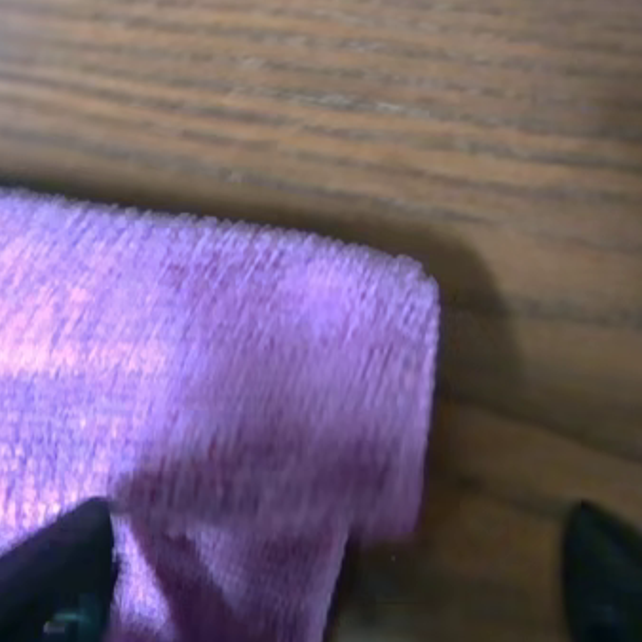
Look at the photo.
**Along the gripper's forward direction, how far do the fingertips have left to the lilac terry cloth near 16,354?
(a) 0.2 cm
(b) 0.9 cm
(c) 0.4 cm
(d) 1.9 cm**
(d)

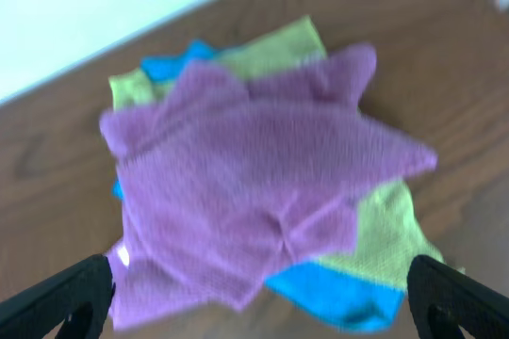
**Along the gripper's forward direction, how far do the fingertips have left to the lilac terry cloth near 254,158?
(a) 27.5 cm
(b) 14.3 cm
(c) 7.5 cm
(d) 3.9 cm**
(b)

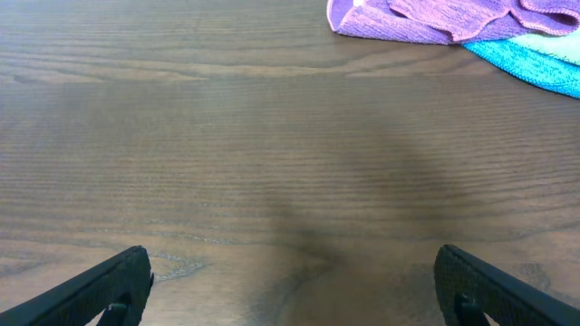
**Along the gripper's forward direction, how far do the fingertips have left to the lilac terry cloth near 436,22?
(a) 15.6 cm
(b) 25.4 cm**
(b)

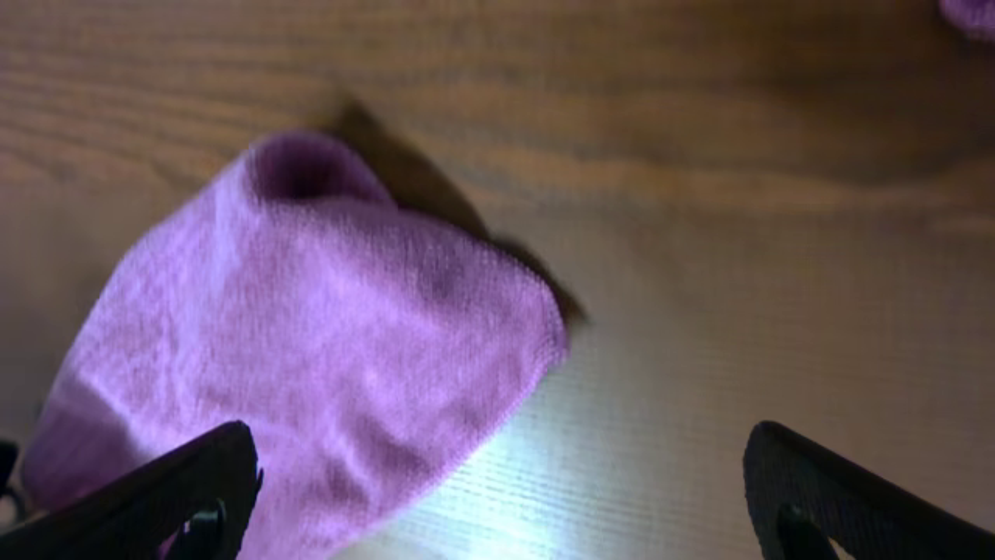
**Along the gripper's forward direction, how far do the fingertips have left to the lilac terry cloth near 305,313?
(a) 11.0 cm
(b) 20.2 cm
(c) 6.0 cm**
(a)

